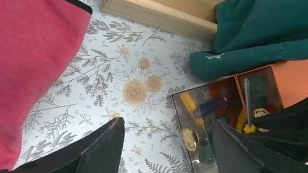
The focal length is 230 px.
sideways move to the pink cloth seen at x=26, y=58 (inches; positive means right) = -7.3
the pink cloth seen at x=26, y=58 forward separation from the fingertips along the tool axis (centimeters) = 14.6
